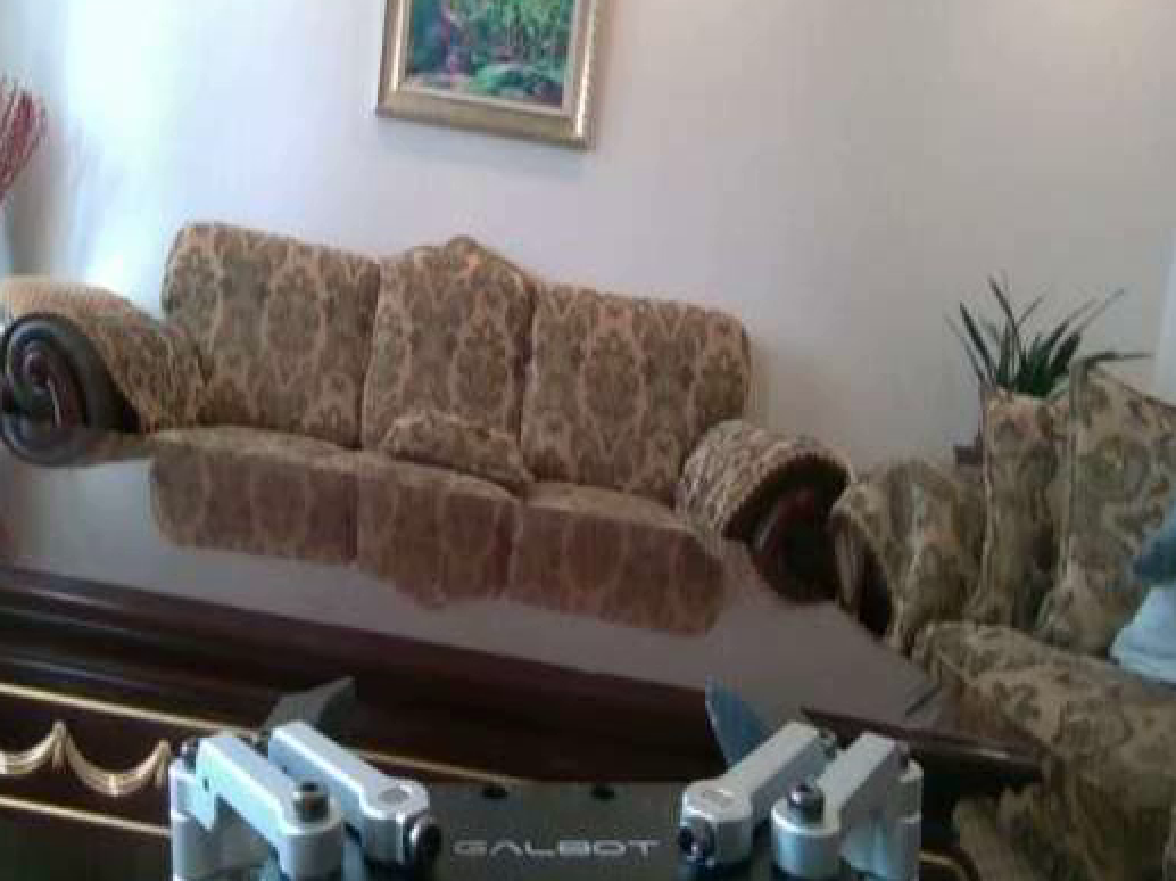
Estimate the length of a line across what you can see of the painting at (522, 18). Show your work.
True size ≈ 79.3 cm
Opposite edges: (389, 7), (600, 25)
Apparent size = √((600 − 389)² + (25 − 7)²) = 212 px
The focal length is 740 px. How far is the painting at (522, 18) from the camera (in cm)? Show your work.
Depth = focal length × true size / apparent size = 740 × 79.3 / 212 = 276.8 cm
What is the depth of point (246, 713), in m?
0.771
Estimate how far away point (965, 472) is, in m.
1.699
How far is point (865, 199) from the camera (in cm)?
278.5
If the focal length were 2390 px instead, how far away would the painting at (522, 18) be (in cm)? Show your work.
Depth = focal length × true size / apparent size = 2390 × 79.3 / 212 = 894.0 cm
